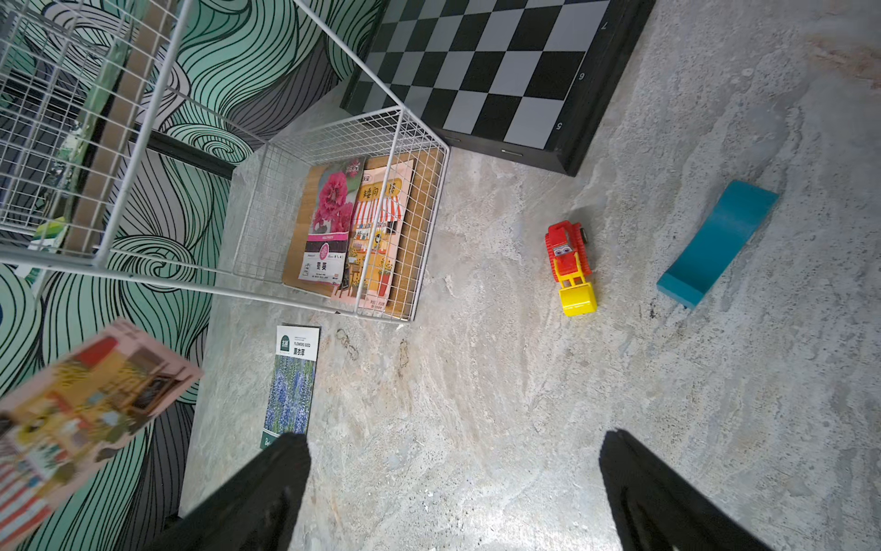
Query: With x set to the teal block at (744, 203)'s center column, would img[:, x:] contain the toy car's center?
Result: No
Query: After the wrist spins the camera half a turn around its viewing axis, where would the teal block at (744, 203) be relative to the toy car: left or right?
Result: Left
